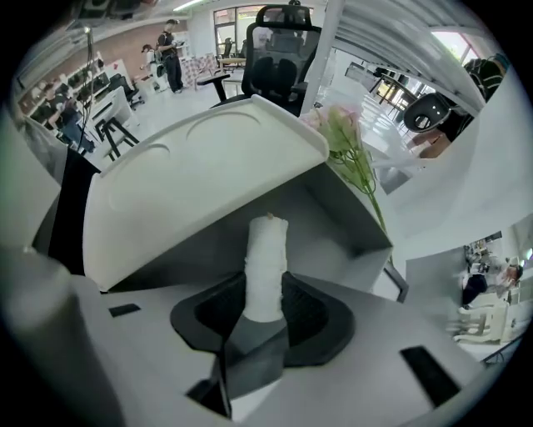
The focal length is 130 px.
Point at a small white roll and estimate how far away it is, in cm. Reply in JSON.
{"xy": [265, 267], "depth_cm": 9.9}
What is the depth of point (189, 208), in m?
0.08
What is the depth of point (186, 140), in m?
0.11
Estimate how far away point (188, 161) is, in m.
0.10
